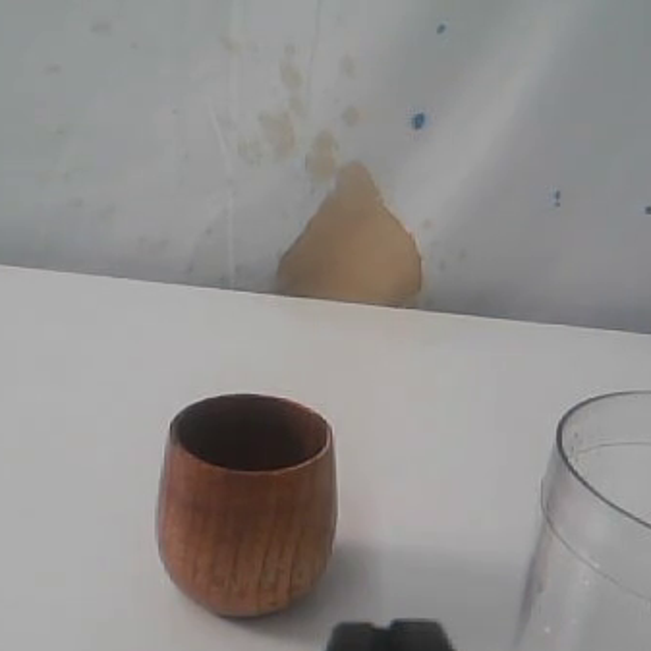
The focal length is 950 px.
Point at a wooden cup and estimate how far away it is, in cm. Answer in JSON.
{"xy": [248, 481], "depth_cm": 34.2}
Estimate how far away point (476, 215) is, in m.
0.73
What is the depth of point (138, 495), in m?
0.46
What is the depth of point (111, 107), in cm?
69.4
